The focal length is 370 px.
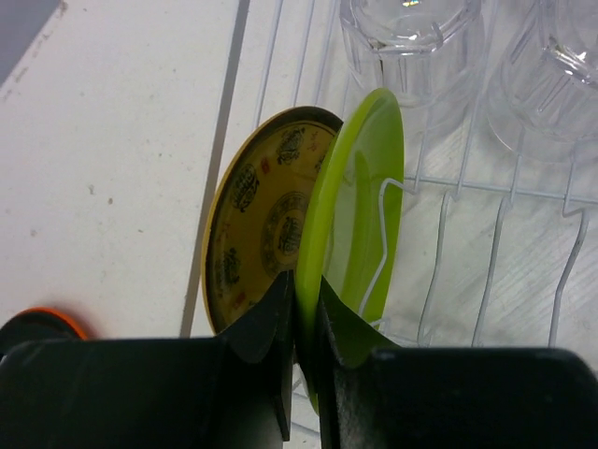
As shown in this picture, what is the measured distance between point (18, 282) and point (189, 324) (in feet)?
0.719

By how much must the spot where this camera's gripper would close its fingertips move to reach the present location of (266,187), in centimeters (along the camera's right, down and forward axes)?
(-2.0, -4.1, 4.6)

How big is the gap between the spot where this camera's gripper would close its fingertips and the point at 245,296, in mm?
58

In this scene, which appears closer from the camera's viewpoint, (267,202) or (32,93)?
(267,202)

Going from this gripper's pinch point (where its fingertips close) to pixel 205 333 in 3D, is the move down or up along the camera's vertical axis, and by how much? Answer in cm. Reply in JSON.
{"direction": "down", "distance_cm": 7.2}

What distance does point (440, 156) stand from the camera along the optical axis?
0.263 m

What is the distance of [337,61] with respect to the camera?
0.289 m

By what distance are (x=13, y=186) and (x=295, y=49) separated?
343 millimetres

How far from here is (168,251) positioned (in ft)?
1.089

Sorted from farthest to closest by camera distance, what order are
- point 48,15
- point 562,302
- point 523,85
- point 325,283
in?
point 48,15 → point 562,302 → point 523,85 → point 325,283

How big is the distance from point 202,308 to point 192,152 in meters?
0.137

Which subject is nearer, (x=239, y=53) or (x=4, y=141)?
(x=239, y=53)

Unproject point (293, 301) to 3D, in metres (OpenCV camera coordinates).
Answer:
(-0.004, 0.022, 0.116)

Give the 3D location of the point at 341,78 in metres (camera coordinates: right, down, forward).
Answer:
(0.028, -0.119, 0.288)

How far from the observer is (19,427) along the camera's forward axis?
0.030m

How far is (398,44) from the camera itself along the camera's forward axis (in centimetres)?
16.8

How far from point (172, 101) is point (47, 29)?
0.190 m

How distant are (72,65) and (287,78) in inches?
9.60

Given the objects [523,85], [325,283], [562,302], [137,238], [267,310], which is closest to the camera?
[267,310]

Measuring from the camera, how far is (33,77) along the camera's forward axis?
39.5 cm

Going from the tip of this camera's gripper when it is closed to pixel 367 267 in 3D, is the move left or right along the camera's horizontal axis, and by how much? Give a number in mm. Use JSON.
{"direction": "right", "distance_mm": 38}

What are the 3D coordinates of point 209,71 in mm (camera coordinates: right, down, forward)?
(-86, -141, 326)

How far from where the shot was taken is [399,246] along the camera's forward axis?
0.269 metres

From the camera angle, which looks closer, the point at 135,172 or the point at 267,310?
the point at 267,310

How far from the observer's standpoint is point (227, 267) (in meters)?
0.179

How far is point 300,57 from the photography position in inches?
11.74

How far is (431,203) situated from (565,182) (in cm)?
8.5
